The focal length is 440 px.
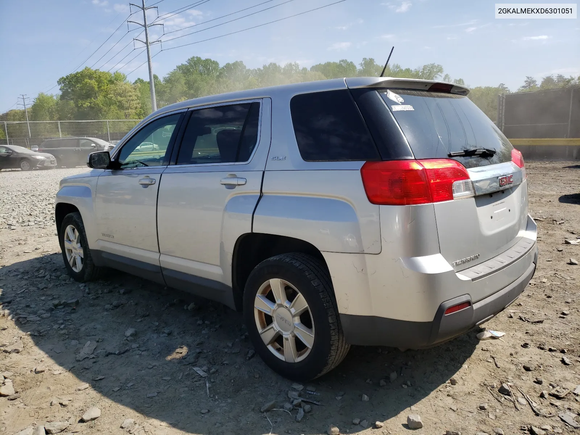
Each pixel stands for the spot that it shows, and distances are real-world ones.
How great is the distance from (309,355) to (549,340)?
188 cm

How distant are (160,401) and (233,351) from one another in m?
0.74

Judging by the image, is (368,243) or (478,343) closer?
(368,243)

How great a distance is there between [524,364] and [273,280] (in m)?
1.79

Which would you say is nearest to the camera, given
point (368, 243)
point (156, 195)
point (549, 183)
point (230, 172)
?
point (368, 243)

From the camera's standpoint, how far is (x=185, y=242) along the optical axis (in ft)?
11.7

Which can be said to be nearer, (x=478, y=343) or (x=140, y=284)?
(x=478, y=343)

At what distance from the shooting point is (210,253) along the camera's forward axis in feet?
11.1

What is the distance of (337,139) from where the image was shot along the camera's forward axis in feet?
8.72

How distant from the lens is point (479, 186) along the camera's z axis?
256 cm

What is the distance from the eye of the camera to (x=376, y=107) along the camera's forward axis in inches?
101

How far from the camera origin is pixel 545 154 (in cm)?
1831

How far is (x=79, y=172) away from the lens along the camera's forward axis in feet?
68.5

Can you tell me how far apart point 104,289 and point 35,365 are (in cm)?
157

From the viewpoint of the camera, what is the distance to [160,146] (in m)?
4.03

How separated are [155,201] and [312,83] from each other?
1.73 metres

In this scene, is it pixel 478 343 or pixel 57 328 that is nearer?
pixel 478 343

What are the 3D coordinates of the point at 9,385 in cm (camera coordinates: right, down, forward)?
(-193, 116, 306)

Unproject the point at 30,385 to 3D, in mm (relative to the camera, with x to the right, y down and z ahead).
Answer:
(-1809, 1172, 3100)

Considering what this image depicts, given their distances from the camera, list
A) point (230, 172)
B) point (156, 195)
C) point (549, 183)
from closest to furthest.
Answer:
point (230, 172) < point (156, 195) < point (549, 183)

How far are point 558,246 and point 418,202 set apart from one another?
4052mm

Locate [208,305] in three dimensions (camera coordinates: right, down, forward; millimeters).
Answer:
(-799, 863, 4363)

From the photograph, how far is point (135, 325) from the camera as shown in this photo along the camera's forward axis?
4.04 meters
